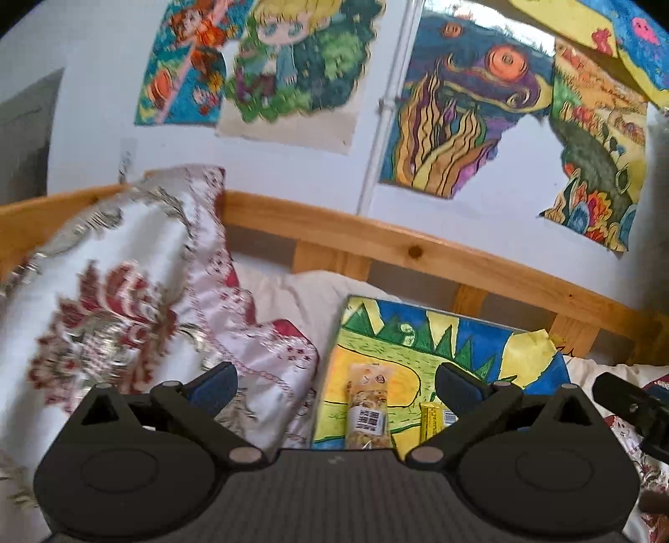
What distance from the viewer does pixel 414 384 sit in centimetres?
36.6

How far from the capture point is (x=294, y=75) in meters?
0.43

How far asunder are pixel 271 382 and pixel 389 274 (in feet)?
0.81

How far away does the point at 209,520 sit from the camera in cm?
3.8

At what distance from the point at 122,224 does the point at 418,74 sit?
0.47m

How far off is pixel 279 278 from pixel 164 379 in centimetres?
22.1

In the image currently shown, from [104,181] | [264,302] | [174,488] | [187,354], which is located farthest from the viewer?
[104,181]

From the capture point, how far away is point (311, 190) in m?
0.50

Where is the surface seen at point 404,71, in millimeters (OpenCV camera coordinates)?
(110, -354, 401)

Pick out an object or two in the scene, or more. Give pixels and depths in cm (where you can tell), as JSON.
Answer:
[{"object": "patterned pillow", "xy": [125, 292], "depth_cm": 24.1}, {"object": "clear-wrapped snack bar", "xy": [368, 407]}, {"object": "wooden bed rail", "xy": [397, 242], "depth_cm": 43.6}, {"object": "yellow snack bar", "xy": [435, 420], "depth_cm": 31.4}, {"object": "painted drawing board", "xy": [418, 334], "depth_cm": 42.6}]

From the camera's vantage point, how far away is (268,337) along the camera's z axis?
0.33m

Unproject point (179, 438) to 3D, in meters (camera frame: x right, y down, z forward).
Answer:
(-0.036, 0.034, 0.059)

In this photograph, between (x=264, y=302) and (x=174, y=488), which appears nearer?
(x=174, y=488)

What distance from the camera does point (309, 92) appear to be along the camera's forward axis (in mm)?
439

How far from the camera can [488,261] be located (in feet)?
1.36

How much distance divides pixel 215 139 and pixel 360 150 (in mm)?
269

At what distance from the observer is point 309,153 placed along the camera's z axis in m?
0.48

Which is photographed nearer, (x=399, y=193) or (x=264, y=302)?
(x=264, y=302)
